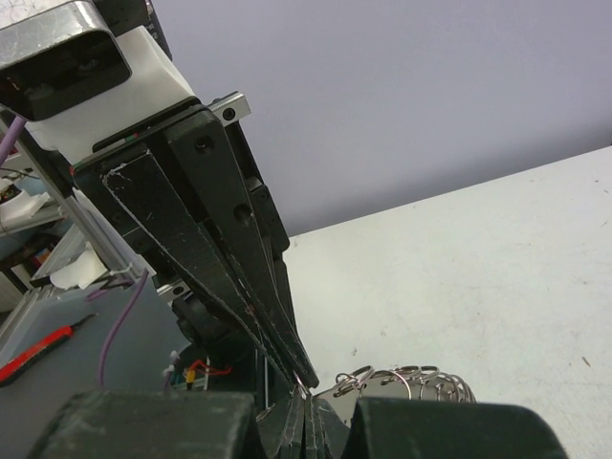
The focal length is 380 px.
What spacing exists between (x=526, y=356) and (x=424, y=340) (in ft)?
0.381

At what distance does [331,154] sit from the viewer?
2.289 feet

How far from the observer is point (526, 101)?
668mm

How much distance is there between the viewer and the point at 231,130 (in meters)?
0.177

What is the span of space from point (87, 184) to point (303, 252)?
1.908 feet

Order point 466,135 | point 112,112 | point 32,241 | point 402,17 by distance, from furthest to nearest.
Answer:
1. point 32,241
2. point 466,135
3. point 402,17
4. point 112,112

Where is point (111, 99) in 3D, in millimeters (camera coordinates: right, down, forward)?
(-72, -48, 139)

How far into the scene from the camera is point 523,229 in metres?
0.590

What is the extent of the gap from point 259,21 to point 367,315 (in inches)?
18.44

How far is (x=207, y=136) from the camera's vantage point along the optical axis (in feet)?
0.468

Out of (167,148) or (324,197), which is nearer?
(167,148)

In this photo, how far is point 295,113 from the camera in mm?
649

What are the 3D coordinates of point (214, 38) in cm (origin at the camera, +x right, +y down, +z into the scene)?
(-13.7, -29.1, 57.4)

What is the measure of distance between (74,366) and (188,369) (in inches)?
10.36

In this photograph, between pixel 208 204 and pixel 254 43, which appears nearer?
pixel 208 204

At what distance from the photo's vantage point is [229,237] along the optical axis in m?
0.151

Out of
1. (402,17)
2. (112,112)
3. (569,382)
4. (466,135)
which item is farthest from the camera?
(466,135)

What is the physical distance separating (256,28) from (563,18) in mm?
490

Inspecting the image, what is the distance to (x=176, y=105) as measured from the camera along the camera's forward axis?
5.83 inches

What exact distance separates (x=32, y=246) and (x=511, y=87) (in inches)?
67.74

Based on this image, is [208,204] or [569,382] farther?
[569,382]

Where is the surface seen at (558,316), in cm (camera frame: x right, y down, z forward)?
(31.3, 10.9, 45.7)

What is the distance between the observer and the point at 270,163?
70.0 cm
